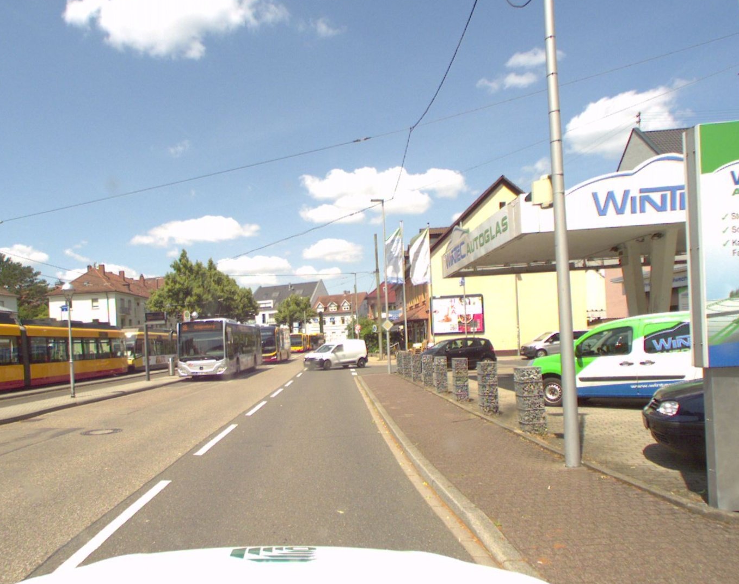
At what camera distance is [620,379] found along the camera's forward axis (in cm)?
1108

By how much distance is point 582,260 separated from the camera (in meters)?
20.1

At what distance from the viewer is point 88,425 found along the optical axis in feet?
31.8

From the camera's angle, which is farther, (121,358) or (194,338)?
(121,358)

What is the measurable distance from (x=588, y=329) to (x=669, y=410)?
536 centimetres

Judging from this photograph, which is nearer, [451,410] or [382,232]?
[451,410]

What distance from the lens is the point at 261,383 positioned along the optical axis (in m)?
21.5

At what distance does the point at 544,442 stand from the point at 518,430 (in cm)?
101

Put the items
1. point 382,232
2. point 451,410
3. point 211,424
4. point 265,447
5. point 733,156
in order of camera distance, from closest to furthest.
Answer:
1. point 733,156
2. point 265,447
3. point 211,424
4. point 451,410
5. point 382,232

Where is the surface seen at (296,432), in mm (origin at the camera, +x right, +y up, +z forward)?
(-1293, -2406, 8895)

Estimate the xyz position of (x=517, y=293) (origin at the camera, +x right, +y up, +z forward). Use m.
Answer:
(10.24, -0.26, 41.69)

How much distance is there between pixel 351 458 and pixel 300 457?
0.68m

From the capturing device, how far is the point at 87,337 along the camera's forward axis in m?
26.7

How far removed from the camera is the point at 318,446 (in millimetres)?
7732

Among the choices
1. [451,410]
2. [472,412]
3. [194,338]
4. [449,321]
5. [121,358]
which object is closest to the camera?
[472,412]

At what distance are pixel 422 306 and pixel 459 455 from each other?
36.1 metres

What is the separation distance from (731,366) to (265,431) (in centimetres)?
646

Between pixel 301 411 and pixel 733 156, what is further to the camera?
pixel 301 411

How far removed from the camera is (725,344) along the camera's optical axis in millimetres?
4817

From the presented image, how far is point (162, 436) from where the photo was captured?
27.3 feet

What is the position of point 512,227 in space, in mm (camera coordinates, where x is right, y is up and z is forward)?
(2896, 1311, 12410)

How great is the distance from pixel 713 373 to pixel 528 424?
366cm

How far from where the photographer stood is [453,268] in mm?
18086
